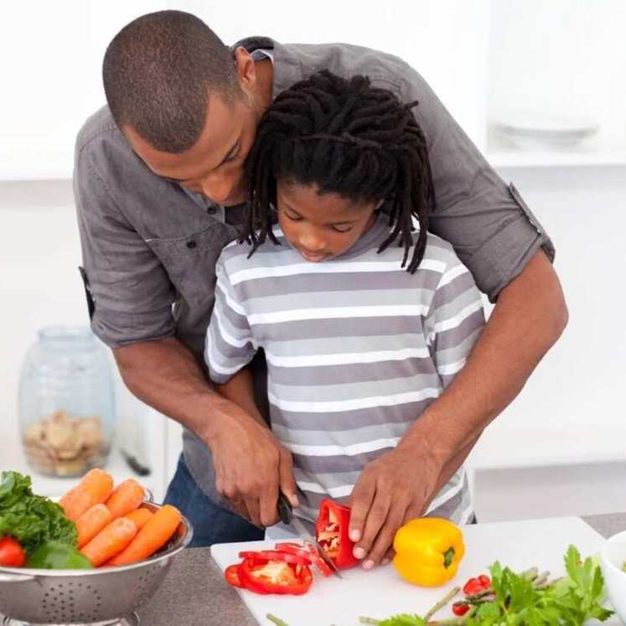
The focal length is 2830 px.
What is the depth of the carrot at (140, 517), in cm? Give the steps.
Opposite edges: (132, 526), (151, 508)
True span ~ 3.1 cm
Span in the image = sqrt((151 - 132)**2 + (526 - 508)**2) = 26 px
Distance = focal length * true span / span in the image = 2830 * 3.1 / 26 = 337.4 cm
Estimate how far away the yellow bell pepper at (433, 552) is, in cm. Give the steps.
Opposite edges: (392, 549), (465, 549)
True span ~ 9.0 cm
Span in the image = 465 - 392 = 73 px
Distance = focal length * true span / span in the image = 2830 * 9.0 / 73 = 348.9 cm
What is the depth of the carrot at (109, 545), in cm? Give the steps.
Opposite edges: (88, 560), (134, 522)
True span ~ 7.2 cm
Span in the image = sqrt((134 - 88)**2 + (560 - 522)**2) = 60 px
Distance = focal length * true span / span in the image = 2830 * 7.2 / 60 = 339.6 cm
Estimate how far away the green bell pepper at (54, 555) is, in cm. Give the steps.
Opposite edges: (26, 561), (92, 565)
True span ~ 7.7 cm
Span in the image = sqrt((92 - 26)**2 + (565 - 561)**2) = 66 px
Distance = focal length * true span / span in the image = 2830 * 7.7 / 66 = 330.2 cm
